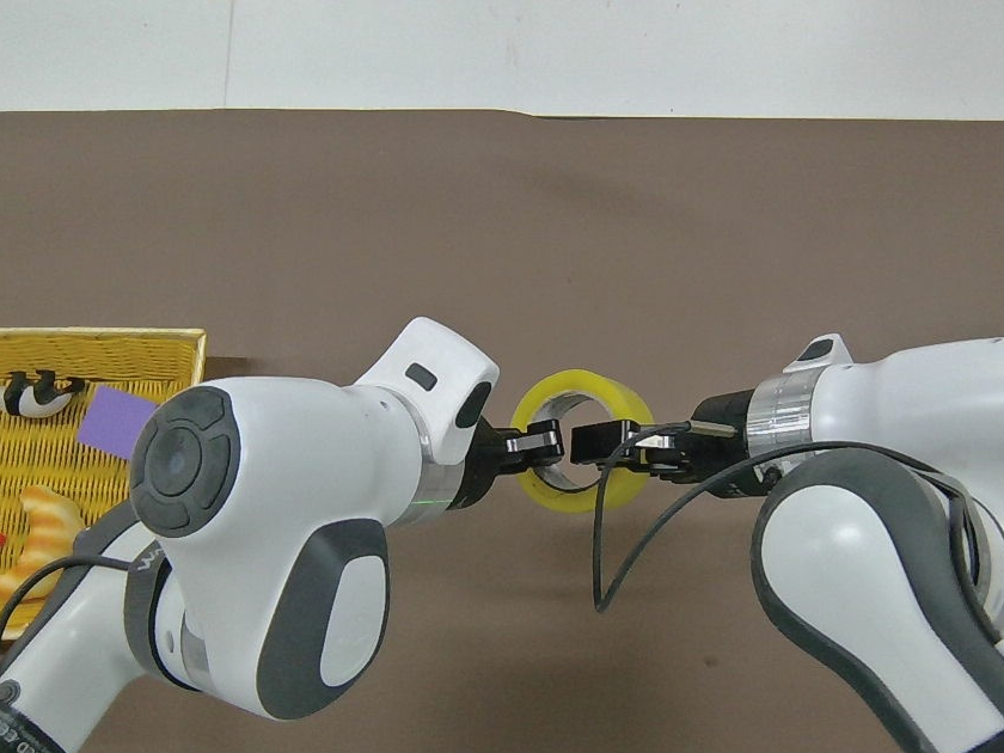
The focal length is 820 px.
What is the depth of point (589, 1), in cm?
96.0
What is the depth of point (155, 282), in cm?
89.8
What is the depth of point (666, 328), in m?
0.898
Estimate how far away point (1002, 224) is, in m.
0.924
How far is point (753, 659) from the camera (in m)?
0.852
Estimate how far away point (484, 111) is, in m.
0.925
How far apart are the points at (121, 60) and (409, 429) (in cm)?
75.7
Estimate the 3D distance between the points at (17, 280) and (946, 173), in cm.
103.6
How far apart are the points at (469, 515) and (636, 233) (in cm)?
36.3
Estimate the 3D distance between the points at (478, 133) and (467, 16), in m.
0.152
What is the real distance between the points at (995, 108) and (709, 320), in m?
0.422
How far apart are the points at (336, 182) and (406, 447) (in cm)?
56.2
